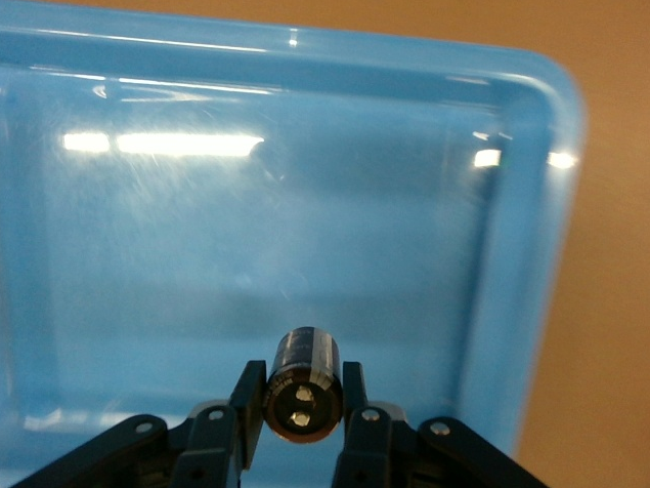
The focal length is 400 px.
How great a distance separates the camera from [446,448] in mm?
100

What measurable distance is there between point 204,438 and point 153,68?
0.18m

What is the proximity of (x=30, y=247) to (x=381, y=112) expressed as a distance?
21.3cm

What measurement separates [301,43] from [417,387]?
0.693 ft

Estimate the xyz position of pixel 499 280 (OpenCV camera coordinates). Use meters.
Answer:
(0.103, 0.022, 0.234)

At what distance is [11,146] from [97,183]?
0.05 metres

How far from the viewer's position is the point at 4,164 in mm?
216

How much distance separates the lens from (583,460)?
0.900 ft

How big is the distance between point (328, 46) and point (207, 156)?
0.282 ft

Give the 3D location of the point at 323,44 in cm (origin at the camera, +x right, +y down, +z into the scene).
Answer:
(0.0, -9.4, 18.7)

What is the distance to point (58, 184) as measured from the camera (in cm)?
21.9

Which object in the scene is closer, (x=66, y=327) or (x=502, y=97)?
(x=502, y=97)

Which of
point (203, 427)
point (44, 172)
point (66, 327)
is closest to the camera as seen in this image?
point (203, 427)

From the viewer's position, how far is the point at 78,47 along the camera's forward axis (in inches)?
7.46

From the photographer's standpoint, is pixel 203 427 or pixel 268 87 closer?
pixel 203 427

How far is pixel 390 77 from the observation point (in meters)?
0.20

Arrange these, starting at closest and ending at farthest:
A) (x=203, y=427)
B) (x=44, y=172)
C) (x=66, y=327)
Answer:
(x=203, y=427), (x=44, y=172), (x=66, y=327)

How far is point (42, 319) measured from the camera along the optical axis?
0.775 ft

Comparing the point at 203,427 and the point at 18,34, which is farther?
the point at 18,34

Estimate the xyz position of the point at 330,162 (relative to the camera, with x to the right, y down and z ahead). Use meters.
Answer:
(0.003, -0.045, 0.222)

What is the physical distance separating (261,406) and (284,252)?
102 millimetres

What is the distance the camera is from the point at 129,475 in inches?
3.98

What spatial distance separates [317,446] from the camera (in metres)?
0.26
